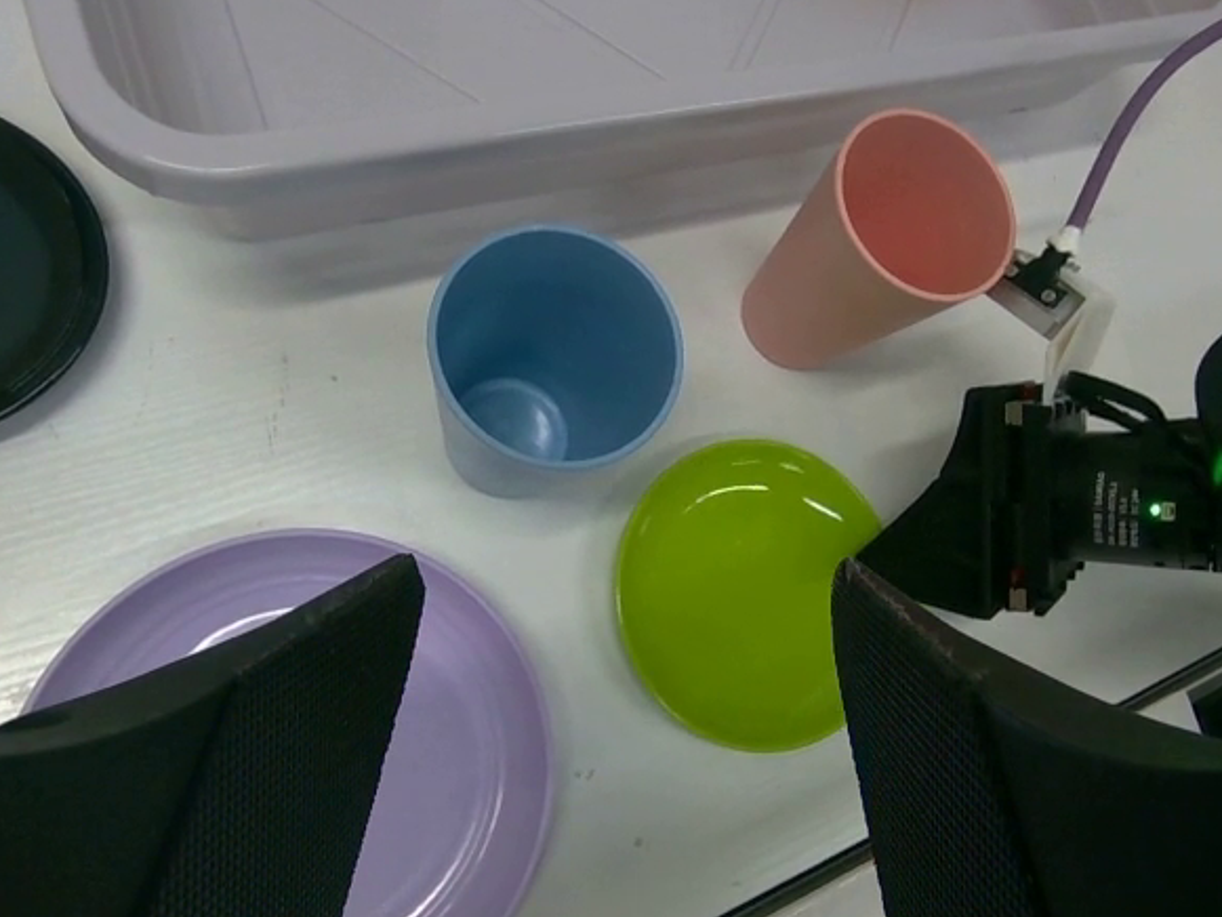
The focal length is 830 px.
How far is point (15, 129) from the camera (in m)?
0.341
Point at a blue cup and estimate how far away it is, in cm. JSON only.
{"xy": [554, 331], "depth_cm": 35.3}
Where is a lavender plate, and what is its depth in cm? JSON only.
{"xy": [459, 821], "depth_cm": 35.0}
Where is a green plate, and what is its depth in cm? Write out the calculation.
Pixel: (735, 541)
Edge pixels: (711, 739), (766, 443)
Apparent size = √((766 - 711)² + (739 - 443)²) = 301 px
Physical size ≈ 14.7 cm
Distance = focal length · physical size / apparent size = 830 · 14.7 / 301 = 40.5 cm
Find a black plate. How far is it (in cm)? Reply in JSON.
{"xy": [45, 242], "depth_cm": 34.1}
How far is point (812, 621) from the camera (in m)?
0.420
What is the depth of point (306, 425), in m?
0.368
